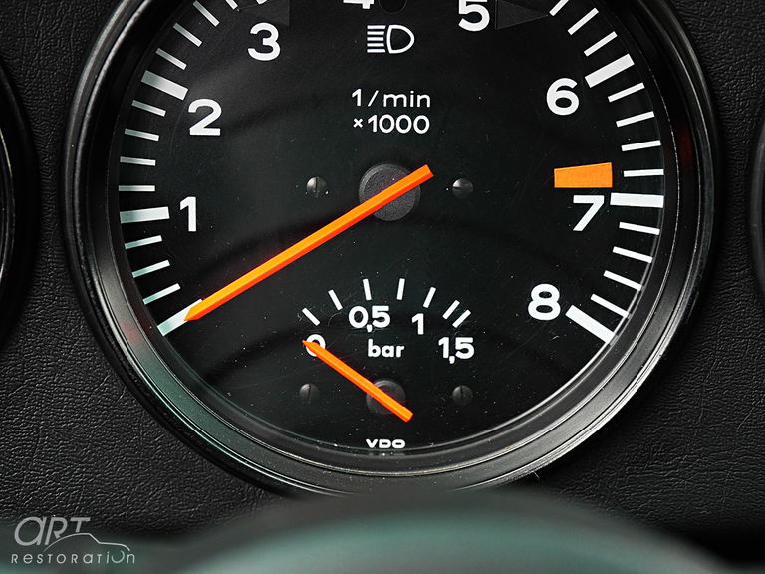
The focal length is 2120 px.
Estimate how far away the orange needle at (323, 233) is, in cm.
42.1
